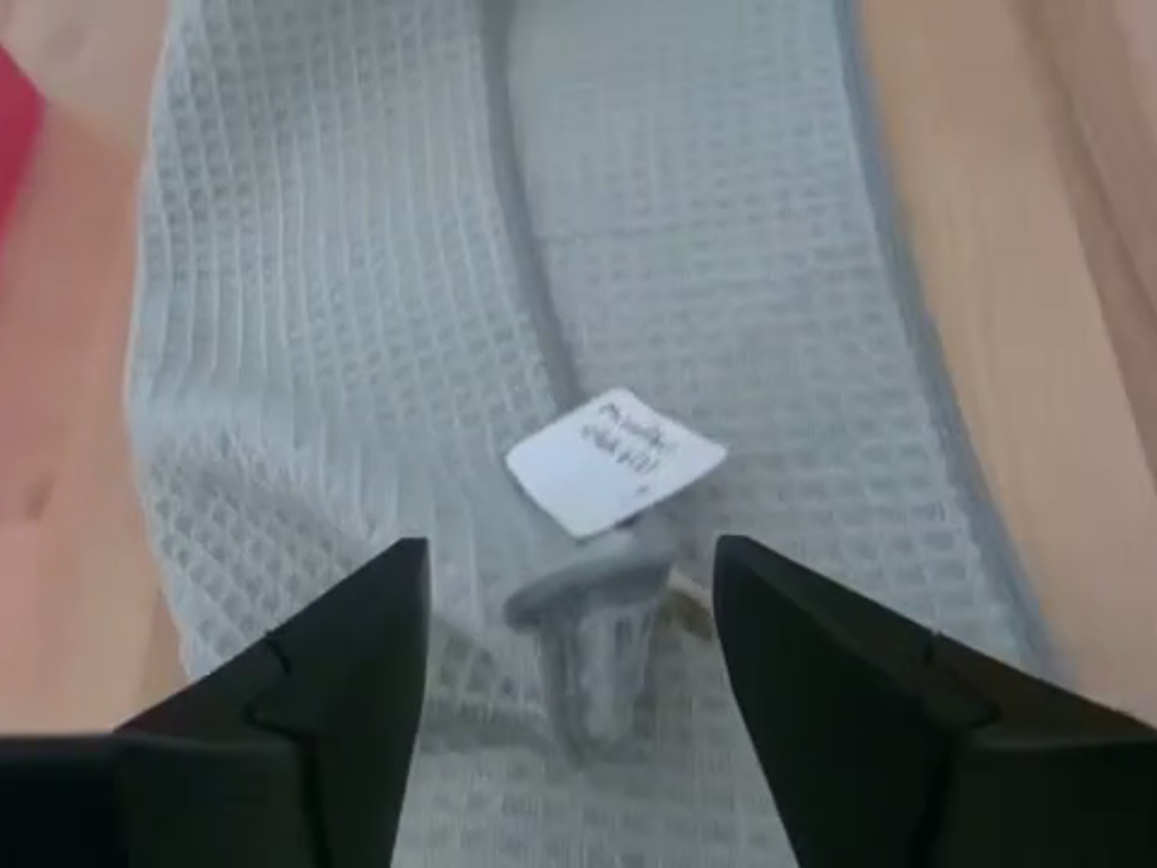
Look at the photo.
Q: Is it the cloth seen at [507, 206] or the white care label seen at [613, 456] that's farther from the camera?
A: the cloth
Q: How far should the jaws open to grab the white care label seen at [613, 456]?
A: ~3.6 centimeters
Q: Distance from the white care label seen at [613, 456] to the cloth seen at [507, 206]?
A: ~8.7 centimeters
